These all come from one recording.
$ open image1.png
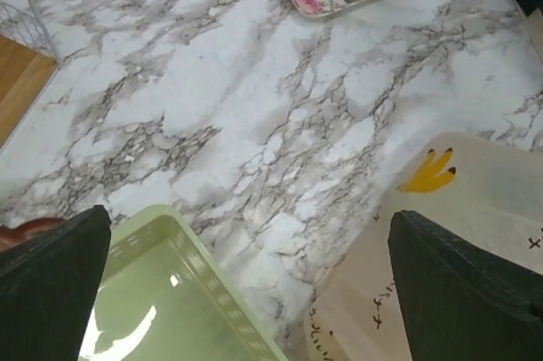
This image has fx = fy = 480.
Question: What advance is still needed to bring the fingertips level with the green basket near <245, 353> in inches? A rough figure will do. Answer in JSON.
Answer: {"value_in": 2}

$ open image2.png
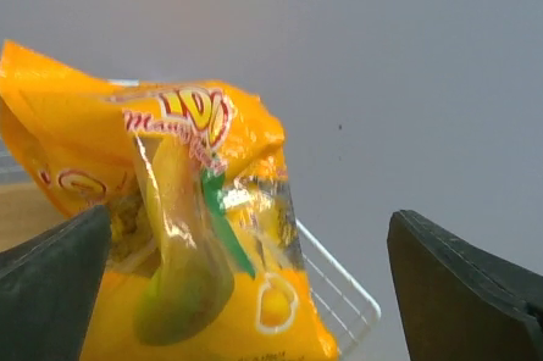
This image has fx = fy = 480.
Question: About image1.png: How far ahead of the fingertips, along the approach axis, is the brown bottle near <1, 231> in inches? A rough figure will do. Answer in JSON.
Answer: {"value_in": 5}

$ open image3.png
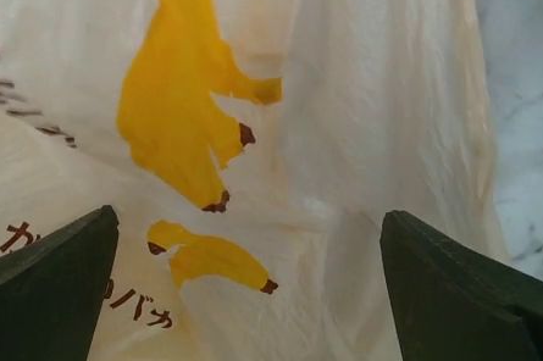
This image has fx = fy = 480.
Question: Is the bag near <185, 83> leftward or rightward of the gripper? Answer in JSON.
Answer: {"value": "left"}

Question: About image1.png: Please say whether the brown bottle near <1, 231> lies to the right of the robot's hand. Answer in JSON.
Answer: {"value": false}

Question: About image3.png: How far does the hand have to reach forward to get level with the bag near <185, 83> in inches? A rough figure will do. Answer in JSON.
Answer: {"value_in": 2}

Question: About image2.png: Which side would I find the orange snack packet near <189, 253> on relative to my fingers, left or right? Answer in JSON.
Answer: {"value": "left"}

